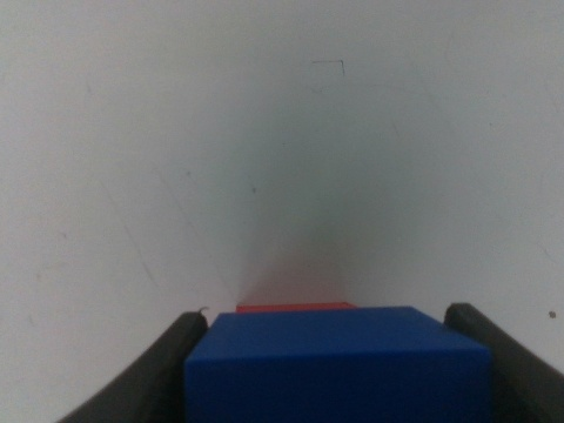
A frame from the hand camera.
I want to know how far point <401, 221> is from the camera. Say it as you would aloud. twenty-four centimetres
Can you measure point <425, 287> to point <526, 389>? Say it as you would aloud. sixteen centimetres
Point <306, 210> or point <526, 389>: which one is farther away from the camera? point <306, 210>
Tell me whether point <425, 355> is closer to the camera than point <425, 287>. yes
What is the distance between point <401, 221> and point <306, 210>, measured point to point? Say it as you would aloud. four centimetres
How far off is point <94, 29> from whoever took this picture? Say it as you would aloud. twenty-four centimetres
What distance separates point <158, 20> from the camera? Say it as you would aloud. twenty-four centimetres
